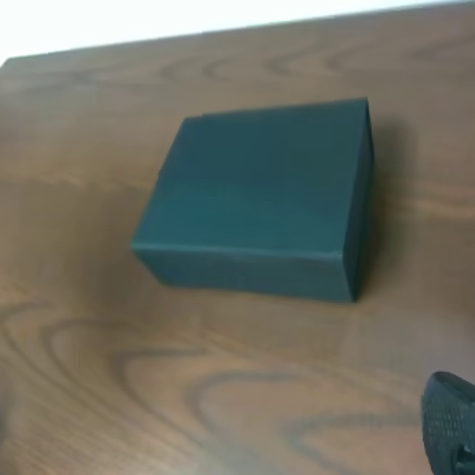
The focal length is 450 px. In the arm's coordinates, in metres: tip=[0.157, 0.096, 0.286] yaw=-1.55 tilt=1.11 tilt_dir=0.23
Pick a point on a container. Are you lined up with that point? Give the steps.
Container: at (265, 198)
Spot straight below the gripper: below the image
Gap right in the image ~ -0.025 m
Gap up in the image ~ 0.242 m
Image right, in the arm's axes = (cos(yaw), sin(yaw)) = (cos(-1.55), sin(-1.55)) = (0.021, -1.000)
Image up, in the arm's axes = (-sin(yaw), cos(yaw)) = (1.000, 0.021)
Move = gap right * image right + gap up * image up = -0.025 * (0.021, -1.000) + 0.242 * (1.000, 0.021) = (0.241, 0.030) m
Target = tip + move = (0.157, 0.096) + (0.241, 0.030) = (0.398, 0.126) m
Length of the move = sqrt(0.241**2 + 0.030**2) = 0.243 m
Lined up (within 0.02 m)? 0.243 >= 0.02, so no
